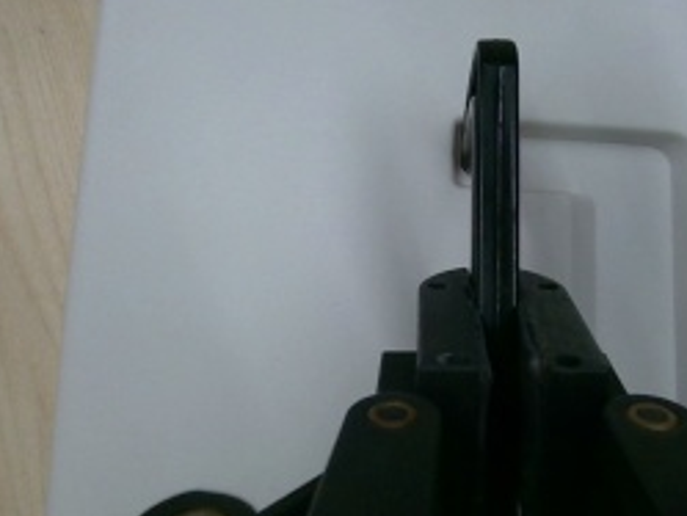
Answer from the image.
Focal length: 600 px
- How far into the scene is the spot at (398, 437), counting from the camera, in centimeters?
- The spot at (398, 437) has a depth from the camera of 6.6 cm.
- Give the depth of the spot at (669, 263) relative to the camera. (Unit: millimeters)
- The camera sees the spot at (669, 263) at a depth of 135 mm.
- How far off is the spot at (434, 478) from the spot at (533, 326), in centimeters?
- In the real scene, the spot at (533, 326) and the spot at (434, 478) are separated by 3.1 cm, point to point.
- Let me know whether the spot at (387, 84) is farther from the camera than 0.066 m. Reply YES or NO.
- YES
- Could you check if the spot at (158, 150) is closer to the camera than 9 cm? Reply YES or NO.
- NO
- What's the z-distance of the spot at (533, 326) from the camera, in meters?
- The spot at (533, 326) is at a depth of 0.081 m.
